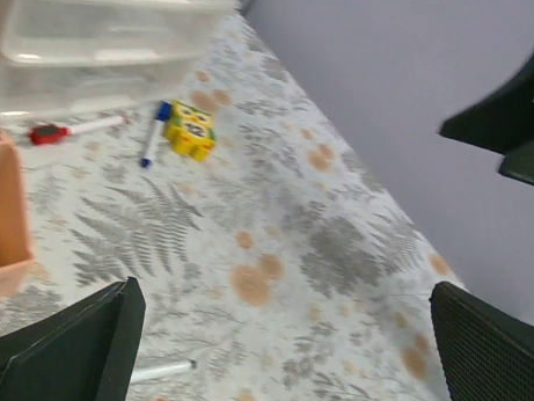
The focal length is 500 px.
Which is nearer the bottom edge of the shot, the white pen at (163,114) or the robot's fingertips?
The robot's fingertips are closer to the bottom edge than the white pen at (163,114).
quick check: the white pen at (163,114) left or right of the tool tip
Easy: left.
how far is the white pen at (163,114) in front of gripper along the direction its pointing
Roughly 361 mm.
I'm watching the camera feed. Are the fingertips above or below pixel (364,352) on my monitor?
The fingertips appear above pixel (364,352) in the photo.
